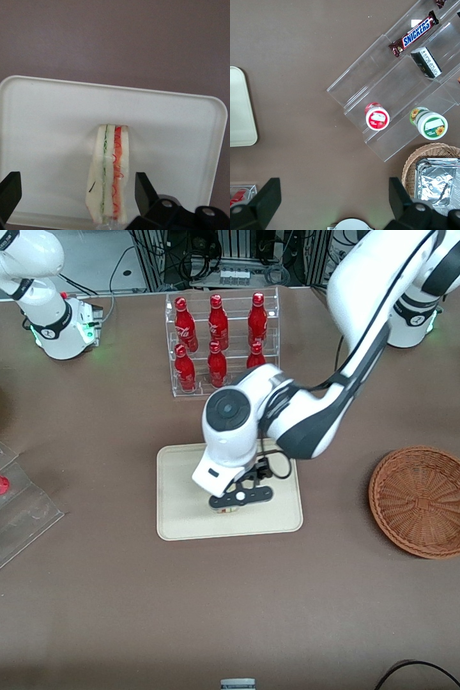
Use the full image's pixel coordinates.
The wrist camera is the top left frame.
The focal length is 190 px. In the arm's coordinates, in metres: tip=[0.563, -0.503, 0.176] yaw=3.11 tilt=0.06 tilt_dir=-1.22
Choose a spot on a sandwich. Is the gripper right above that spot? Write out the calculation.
Sandwich: pixel (109, 175)
Where the gripper would land: (88, 132)
Offset right in the picture ≈ 0.031 m
Offset up in the picture ≈ -0.045 m
Picture right, in the arm's axes = (cos(yaw), sin(yaw)) = (cos(3.11), sin(3.11)) = (-1.000, 0.032)
Picture up, in the arm's axes = (-sin(yaw), cos(yaw)) = (-0.032, -1.000)
Move = offset right * picture right + offset up * picture up = 0.031 * (-1.000, 0.032) + (-0.045) * (-0.032, -1.000) = (-0.030, 0.046) m
Target = tip + move = (0.563, -0.503) + (-0.030, 0.046) = (0.533, -0.457) m
Distance to move = sqrt((-0.030)^2 + 0.046^2) = 0.055 m
Lined up (within 0.02 m)? 0.055 >= 0.02, so no
